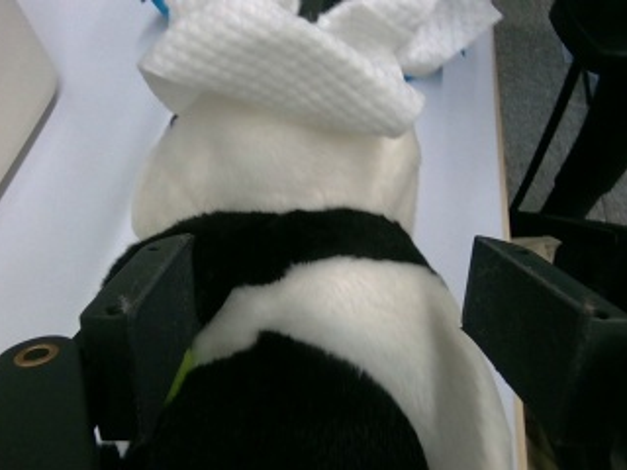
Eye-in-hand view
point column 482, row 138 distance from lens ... 29.8 cm
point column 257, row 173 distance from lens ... 13.3 cm
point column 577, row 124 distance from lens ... 114.0 cm
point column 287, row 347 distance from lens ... 10.5 cm
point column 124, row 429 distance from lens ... 6.6 cm
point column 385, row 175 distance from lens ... 14.5 cm
